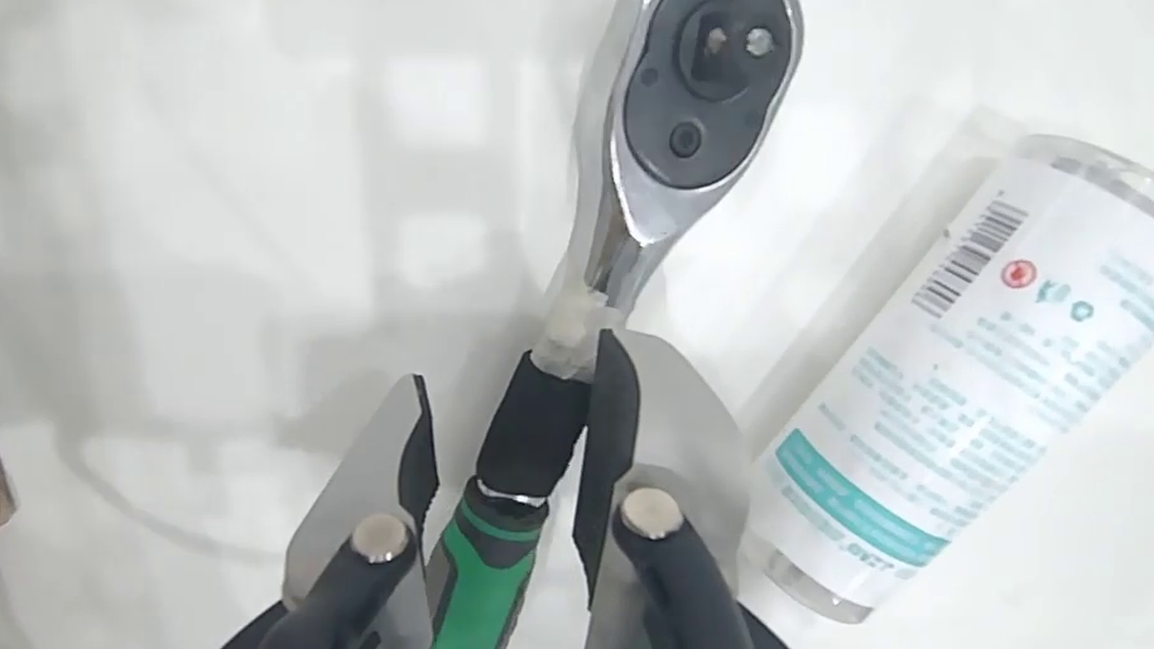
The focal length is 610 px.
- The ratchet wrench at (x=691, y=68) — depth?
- about 10.4 centimeters
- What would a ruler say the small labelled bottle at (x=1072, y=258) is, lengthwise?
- about 9.9 centimeters
